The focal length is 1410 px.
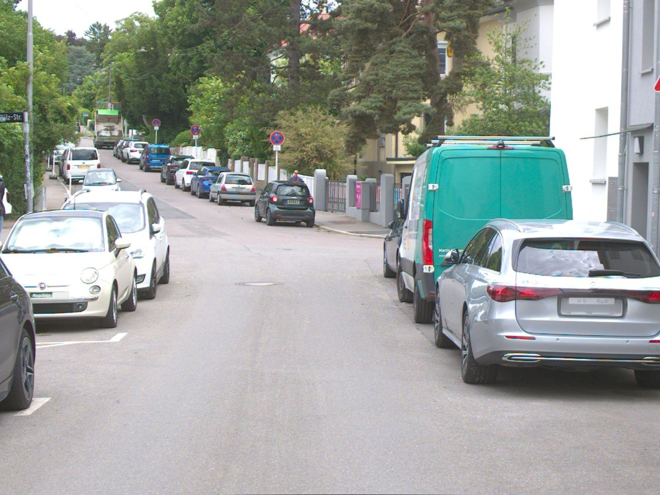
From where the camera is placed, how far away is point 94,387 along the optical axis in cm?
1258

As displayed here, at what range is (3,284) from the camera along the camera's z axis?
422 inches

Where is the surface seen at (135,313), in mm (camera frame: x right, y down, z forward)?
(-2780, 936, 20271)

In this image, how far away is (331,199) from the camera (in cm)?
5880

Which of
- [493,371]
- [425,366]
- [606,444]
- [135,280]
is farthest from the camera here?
[135,280]

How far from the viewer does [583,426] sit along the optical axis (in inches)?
413

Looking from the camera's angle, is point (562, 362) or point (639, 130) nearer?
point (562, 362)

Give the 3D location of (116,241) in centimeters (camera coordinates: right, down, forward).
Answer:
(-277, -7, 1831)

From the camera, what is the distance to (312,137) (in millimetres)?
64861

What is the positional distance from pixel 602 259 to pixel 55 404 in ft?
15.3

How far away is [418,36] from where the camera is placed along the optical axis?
156 ft

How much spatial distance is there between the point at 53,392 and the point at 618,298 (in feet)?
16.0

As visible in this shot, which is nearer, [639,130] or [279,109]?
[639,130]

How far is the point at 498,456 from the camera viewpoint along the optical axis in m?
9.08

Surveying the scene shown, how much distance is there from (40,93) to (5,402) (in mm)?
39408

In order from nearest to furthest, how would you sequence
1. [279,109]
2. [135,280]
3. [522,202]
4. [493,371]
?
[493,371] → [522,202] → [135,280] → [279,109]

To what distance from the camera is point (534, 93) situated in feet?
145

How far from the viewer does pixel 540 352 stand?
11638 millimetres

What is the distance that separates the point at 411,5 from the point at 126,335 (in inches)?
1271

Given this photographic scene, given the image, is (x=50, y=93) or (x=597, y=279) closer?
(x=597, y=279)

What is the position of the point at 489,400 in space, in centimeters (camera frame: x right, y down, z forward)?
(132, 126, 1171)

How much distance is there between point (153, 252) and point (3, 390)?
11771 millimetres

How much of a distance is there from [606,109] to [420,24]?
89.4ft
